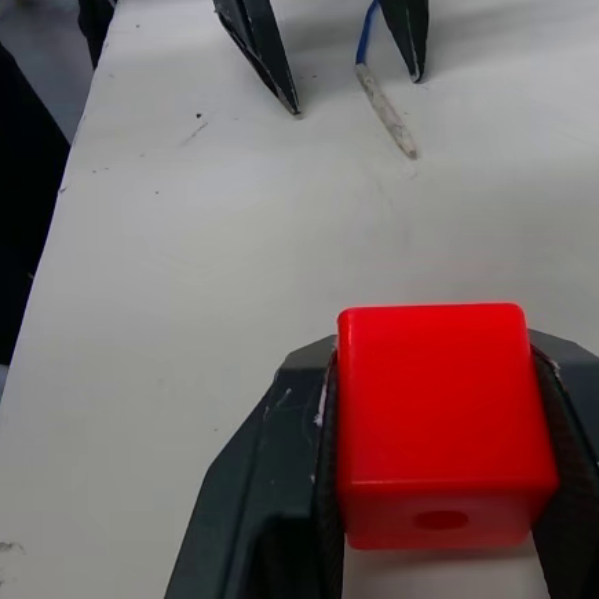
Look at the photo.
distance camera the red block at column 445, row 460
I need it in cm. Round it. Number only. 7
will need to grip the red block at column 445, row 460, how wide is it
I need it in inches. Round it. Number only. 1
